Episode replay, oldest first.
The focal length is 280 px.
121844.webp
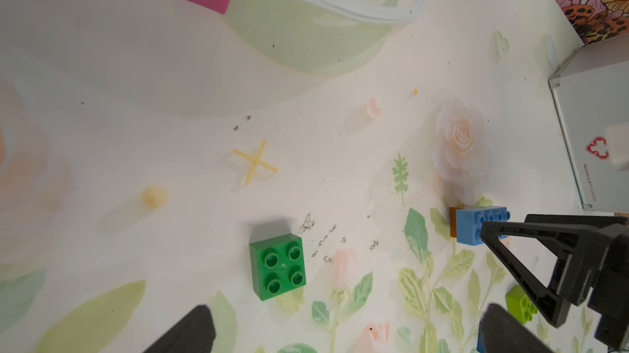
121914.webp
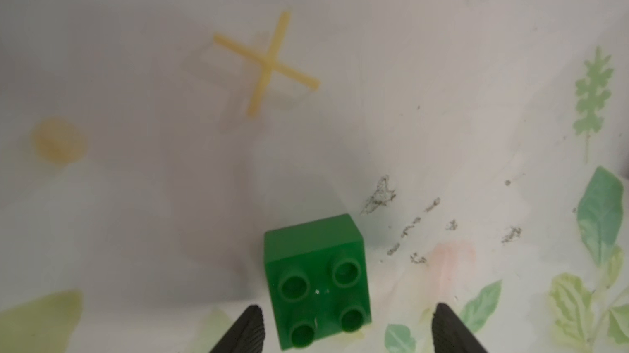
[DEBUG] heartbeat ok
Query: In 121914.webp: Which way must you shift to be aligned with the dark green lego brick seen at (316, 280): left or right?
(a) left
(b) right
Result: a
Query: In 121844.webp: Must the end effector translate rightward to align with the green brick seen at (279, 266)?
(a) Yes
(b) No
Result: b
